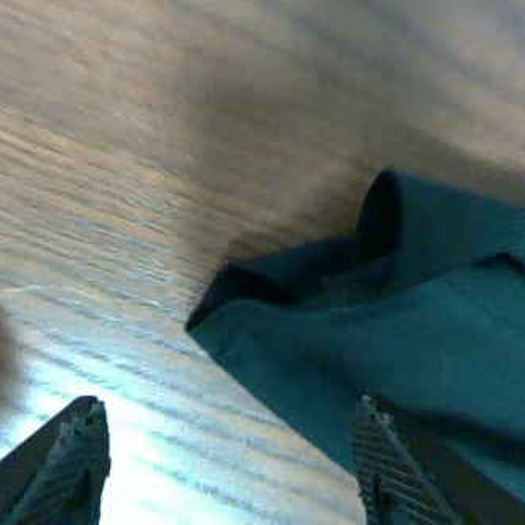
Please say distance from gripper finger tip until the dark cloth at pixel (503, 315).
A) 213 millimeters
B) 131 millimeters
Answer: B
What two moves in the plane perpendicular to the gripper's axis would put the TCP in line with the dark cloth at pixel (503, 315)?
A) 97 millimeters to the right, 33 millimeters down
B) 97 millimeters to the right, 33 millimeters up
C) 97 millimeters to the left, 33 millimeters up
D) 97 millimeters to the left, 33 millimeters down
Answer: A
